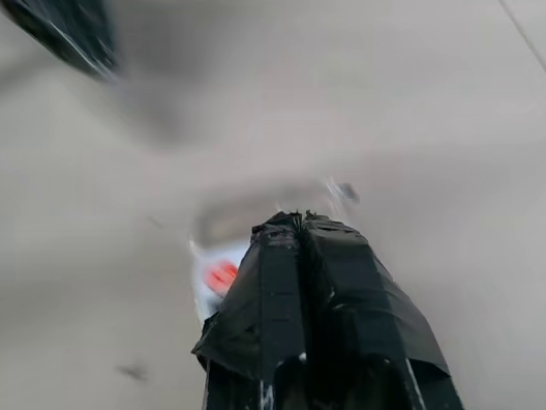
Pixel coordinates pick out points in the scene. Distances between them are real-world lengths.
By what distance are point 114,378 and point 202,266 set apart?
43 millimetres

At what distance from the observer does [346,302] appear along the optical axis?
6.2 centimetres

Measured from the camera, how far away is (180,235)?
149mm

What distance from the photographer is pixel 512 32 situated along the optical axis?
0.22 meters

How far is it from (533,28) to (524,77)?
38 millimetres

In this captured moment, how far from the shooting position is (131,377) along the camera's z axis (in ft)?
0.39

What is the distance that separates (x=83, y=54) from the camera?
124 millimetres

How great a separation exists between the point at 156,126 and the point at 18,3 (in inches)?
2.49

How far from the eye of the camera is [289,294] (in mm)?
64

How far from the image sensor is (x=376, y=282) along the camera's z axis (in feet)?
0.22

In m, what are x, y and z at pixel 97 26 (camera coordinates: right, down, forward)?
(-0.056, -0.057, 0.127)

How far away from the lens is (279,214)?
0.10 meters

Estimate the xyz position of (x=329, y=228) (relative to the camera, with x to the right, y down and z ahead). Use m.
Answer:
(0.012, 0.005, 0.085)

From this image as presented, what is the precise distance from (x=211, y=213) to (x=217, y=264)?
0.03 meters

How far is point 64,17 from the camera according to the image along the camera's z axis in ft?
0.40

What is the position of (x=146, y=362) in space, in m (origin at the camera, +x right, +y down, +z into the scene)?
(-0.039, 0.048, 0.123)
